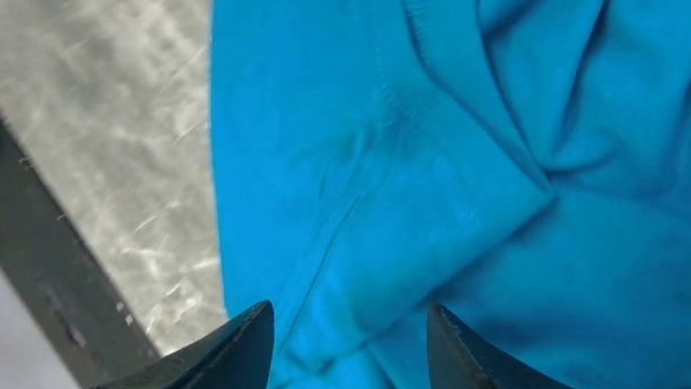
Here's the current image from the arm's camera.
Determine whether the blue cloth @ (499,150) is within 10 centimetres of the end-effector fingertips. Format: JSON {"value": true}
